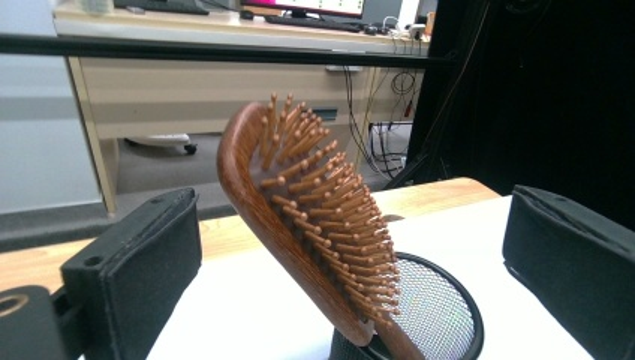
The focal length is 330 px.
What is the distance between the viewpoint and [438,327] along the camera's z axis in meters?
0.22

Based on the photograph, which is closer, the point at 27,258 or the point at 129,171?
the point at 27,258

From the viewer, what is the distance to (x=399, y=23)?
66.97 inches

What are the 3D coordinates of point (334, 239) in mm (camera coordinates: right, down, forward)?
(7, 23, 130)

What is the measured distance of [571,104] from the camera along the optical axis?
1.14 metres

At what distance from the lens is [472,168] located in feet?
4.90

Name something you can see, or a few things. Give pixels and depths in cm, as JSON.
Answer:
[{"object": "cup", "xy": [441, 311], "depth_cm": 22.0}, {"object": "brush", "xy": [315, 225], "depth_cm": 12.1}]

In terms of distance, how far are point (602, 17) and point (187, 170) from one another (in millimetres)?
1748

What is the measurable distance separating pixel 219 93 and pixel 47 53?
23.08 inches

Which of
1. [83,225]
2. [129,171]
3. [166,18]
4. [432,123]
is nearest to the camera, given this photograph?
[166,18]

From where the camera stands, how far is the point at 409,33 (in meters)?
1.56

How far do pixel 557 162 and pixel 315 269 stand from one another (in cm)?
140.9

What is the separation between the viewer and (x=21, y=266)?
33.1cm

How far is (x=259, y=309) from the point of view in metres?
0.30

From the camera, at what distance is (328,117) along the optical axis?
1.54 m

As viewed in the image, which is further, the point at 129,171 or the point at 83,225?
the point at 129,171

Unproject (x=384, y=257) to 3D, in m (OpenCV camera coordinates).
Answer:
(0.032, 0.037, 0.158)

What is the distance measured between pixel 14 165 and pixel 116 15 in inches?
24.00
